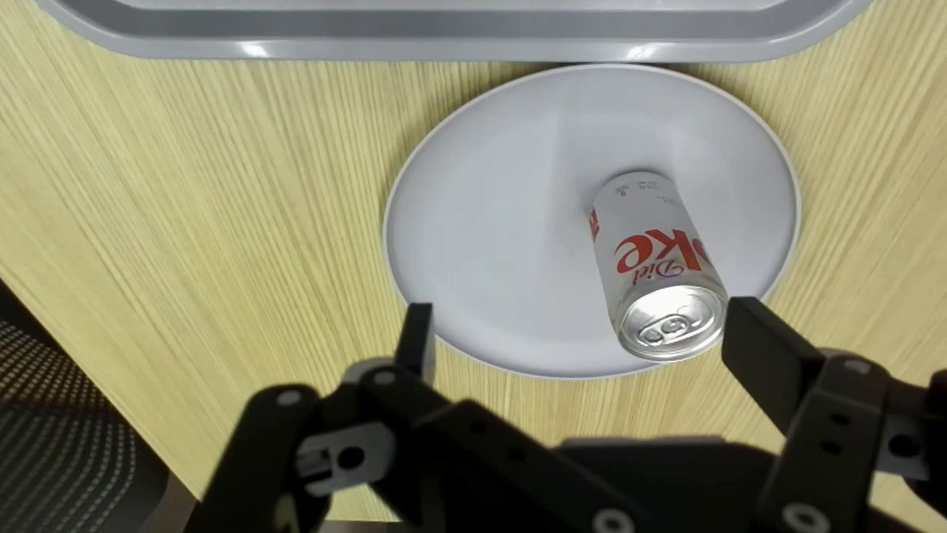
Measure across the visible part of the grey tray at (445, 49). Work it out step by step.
Physical size ≈ 37.6 cm
Edges: (74, 31), (835, 31)
Size in the image = 835 − 74 = 761 px
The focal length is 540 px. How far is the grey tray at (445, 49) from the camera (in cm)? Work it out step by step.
Depth = focal length × physical size ÷ size in the image = 540 × 37.6 ÷ 761 = 26.7 cm
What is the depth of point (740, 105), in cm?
28.3
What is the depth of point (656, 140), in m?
0.313
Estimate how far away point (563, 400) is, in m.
0.493
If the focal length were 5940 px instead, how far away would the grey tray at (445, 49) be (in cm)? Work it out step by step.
Depth = focal length × physical size ÷ size in the image = 5940 × 37.6 ÷ 761 = 293.5 cm
